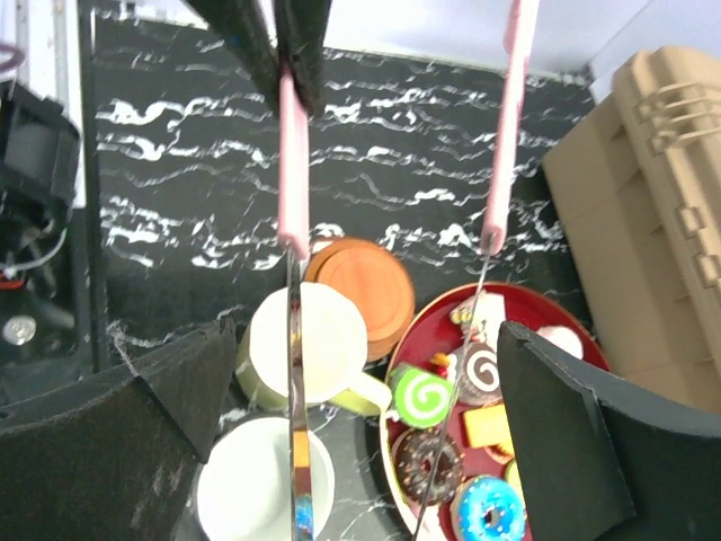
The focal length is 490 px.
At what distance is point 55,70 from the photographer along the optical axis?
1.523 ft

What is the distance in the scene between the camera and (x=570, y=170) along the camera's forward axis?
598 millimetres

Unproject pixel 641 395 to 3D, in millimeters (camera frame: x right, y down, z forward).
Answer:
(51, 23, 86)

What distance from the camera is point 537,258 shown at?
595 mm

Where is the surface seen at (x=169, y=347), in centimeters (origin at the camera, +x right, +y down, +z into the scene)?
(-4.6, 1.9, 12.0)

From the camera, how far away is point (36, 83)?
453 mm

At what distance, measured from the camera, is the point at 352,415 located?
17.41 inches

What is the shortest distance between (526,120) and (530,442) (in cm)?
65.7

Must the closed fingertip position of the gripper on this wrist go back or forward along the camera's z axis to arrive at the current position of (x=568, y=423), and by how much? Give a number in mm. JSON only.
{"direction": "back", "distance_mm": 59}

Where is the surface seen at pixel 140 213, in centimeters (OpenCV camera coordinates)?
(-19.3, -5.0, 44.1)

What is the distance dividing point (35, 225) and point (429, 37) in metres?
0.560

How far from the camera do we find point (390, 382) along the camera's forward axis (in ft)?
1.422

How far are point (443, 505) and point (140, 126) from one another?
449mm

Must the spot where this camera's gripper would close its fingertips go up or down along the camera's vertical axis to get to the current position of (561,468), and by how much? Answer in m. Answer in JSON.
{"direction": "down", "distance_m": 0.020}

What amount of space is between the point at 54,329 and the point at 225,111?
0.263 metres

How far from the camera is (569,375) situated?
0.311 feet

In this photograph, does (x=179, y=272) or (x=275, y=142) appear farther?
(x=275, y=142)

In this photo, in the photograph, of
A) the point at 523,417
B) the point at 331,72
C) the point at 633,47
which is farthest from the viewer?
the point at 633,47

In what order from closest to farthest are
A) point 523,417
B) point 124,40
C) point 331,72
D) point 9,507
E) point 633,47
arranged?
point 9,507 → point 523,417 → point 124,40 → point 331,72 → point 633,47

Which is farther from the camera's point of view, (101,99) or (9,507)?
(101,99)

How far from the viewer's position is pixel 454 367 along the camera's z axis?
462 millimetres

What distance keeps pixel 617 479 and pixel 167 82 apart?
532mm

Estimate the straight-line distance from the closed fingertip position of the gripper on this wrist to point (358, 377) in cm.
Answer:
20.7

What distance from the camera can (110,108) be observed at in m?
0.467

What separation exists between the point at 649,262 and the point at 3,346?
1.922 ft

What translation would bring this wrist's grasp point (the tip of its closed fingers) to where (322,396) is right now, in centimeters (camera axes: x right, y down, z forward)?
(-2.5, 6.4, 17.4)

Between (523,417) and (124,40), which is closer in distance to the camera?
(523,417)
